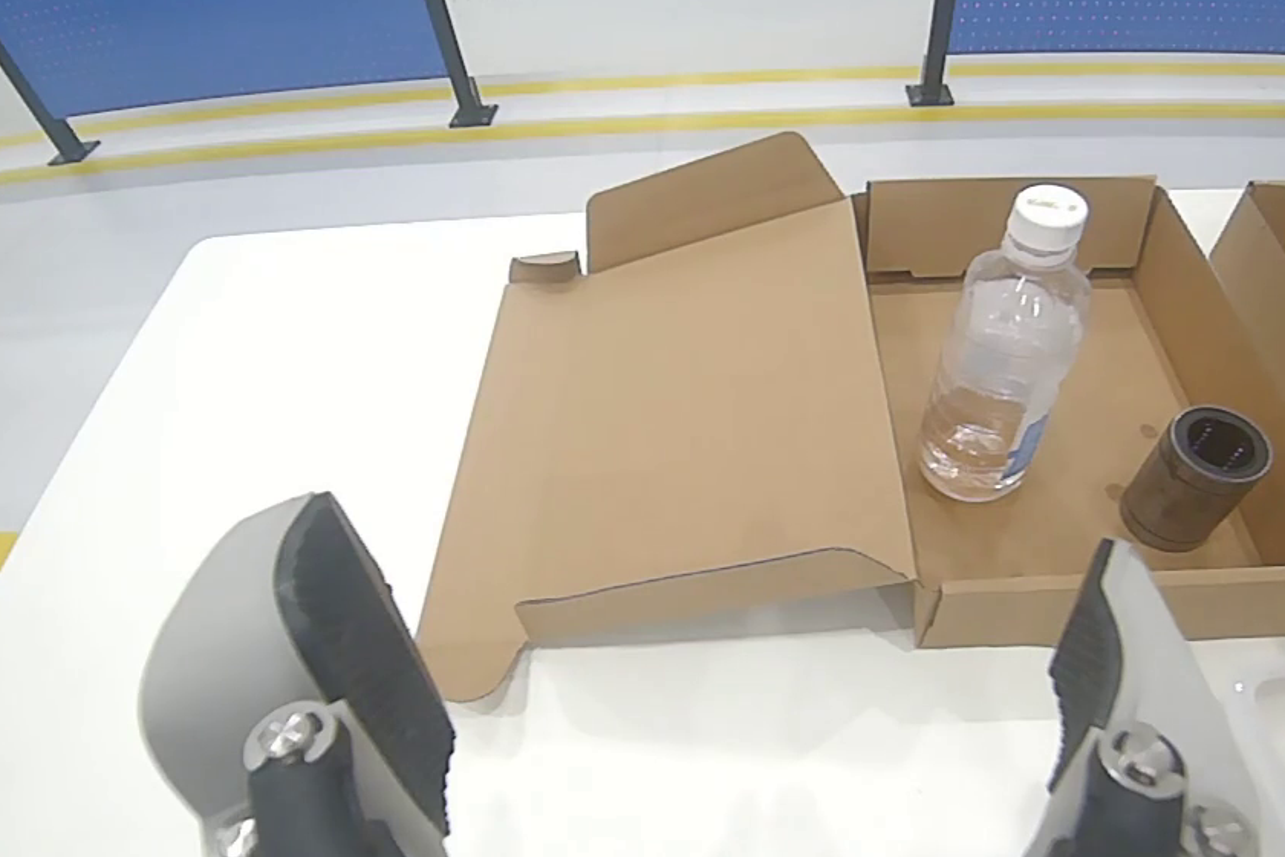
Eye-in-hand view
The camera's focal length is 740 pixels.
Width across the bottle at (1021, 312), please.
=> 57 mm
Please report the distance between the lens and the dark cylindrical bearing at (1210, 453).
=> 385 mm
